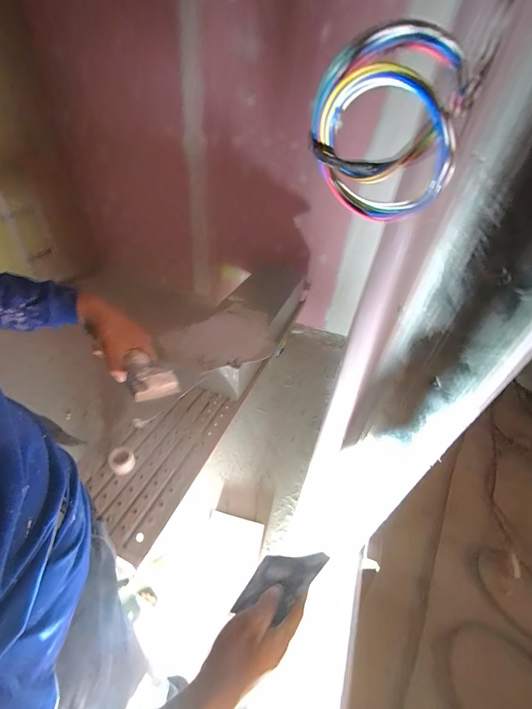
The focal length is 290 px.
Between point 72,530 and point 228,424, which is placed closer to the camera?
point 72,530

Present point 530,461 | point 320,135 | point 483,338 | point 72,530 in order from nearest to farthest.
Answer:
point 483,338, point 320,135, point 72,530, point 530,461

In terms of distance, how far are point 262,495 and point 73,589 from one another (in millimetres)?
1098

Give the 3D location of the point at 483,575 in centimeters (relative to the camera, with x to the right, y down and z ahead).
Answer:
(88.4, 89.7, 116.0)

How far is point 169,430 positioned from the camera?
114.7 centimetres

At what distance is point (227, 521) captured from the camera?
1190 mm

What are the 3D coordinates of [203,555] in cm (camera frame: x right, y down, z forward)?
(-24.2, 77.7, 110.1)

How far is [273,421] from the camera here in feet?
5.445

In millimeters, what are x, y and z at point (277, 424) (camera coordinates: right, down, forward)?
(66, 401, 1647)

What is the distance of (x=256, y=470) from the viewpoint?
142.4 cm

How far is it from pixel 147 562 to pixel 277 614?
993 mm

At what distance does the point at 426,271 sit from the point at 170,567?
1.283m

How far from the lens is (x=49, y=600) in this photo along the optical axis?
0.928 feet

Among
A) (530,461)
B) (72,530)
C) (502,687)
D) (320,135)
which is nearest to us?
(320,135)

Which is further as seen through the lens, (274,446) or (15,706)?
(274,446)

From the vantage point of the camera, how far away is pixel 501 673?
109.4 centimetres

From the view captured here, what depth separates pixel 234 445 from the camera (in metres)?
1.505

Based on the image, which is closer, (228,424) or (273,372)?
(228,424)

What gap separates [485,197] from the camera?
18.3cm

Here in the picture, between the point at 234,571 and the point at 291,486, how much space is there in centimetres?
41.9

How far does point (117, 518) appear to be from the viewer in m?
0.856

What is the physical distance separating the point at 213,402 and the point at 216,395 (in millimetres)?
39

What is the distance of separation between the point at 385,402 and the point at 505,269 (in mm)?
161
